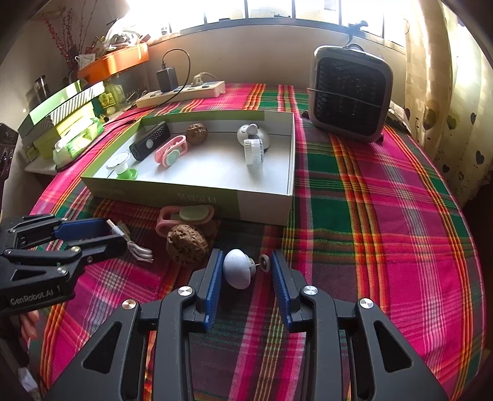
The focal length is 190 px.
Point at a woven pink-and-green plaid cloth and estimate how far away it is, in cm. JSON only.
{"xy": [385, 216], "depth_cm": 14.4}
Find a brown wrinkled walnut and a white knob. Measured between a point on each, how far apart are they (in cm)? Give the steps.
Brown wrinkled walnut: pixel (187, 243), depth ≈ 11.5 cm
White knob: pixel (237, 266), depth ≈ 10.4 cm
Difference across the image ≈ 3.4 cm
Depth difference = 11.5 - 10.4 = 1.1 cm
Straight-line distance = sqrt(difference across the image^2 + depth difference^2) = sqrt(3.4^2 + 1.1^2) = 3.6 cm
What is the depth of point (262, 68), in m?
0.459
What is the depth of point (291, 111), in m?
0.303
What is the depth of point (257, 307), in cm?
10.9
